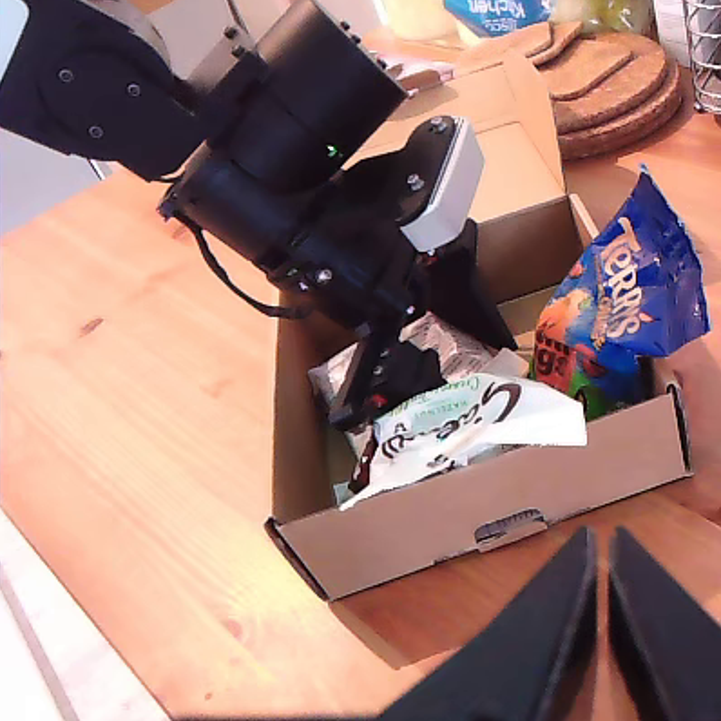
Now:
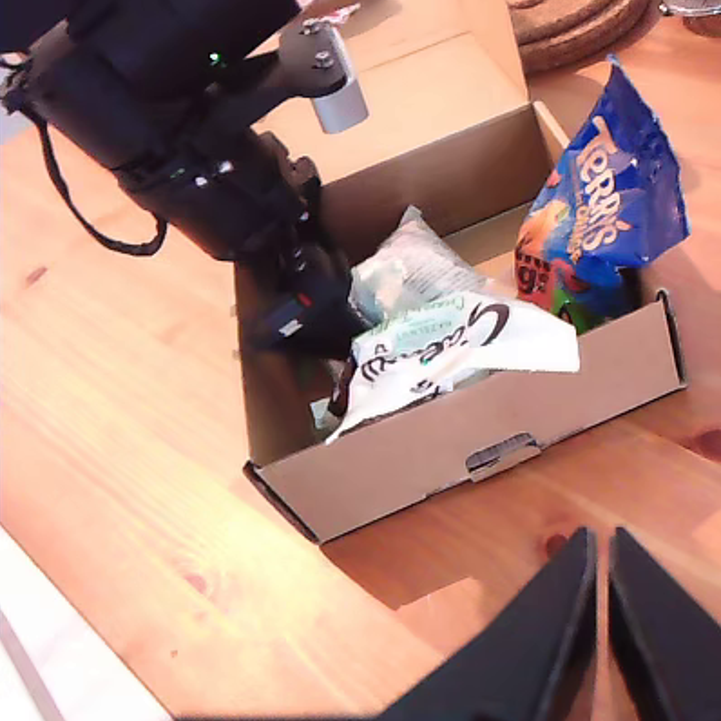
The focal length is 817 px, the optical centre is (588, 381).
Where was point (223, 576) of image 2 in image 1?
[259, 623]
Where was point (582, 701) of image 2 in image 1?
on the gripper
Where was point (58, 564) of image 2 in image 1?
[99, 603]
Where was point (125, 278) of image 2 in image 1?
[178, 331]
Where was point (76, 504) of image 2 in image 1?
[120, 546]
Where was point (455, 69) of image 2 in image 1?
[502, 154]
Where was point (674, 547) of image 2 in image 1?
hidden
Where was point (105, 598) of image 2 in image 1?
[144, 639]
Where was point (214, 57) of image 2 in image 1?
moved
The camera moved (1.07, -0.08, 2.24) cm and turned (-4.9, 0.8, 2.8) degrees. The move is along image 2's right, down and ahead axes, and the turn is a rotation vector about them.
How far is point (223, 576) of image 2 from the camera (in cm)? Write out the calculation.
In image 1: (259, 623)
Lens distortion: small
Corrected for the turn = (259, 623) rotated by (4.9, -0.8, -2.8) degrees = (263, 565)
Shift in x = 263 - 223 = 40 px
Pixels from centre = 263 - 588 = -325 px
Depth = (focal length * move right - pixels from centre * move ahead) / shift = (817 * 1.07 - (-325) * 2.24) / 40 = (874.19 - (-728)) / 40 = 1602.19 / 40 = 40.1 cm
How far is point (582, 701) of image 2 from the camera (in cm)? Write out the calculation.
In image 1: it moves with the camera, so can't triangulate
Depth: about 10.9 cm
